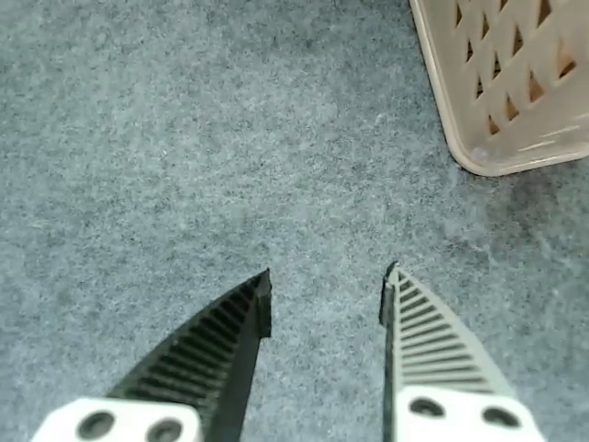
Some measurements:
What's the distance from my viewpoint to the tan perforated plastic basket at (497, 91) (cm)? 15 cm.
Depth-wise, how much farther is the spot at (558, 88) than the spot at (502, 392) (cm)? 4 cm.
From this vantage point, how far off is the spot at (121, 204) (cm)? 19 cm.
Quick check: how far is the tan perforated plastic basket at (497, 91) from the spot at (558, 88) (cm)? 3 cm.
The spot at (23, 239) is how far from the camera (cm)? 19 cm.
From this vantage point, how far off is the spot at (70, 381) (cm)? 18 cm.
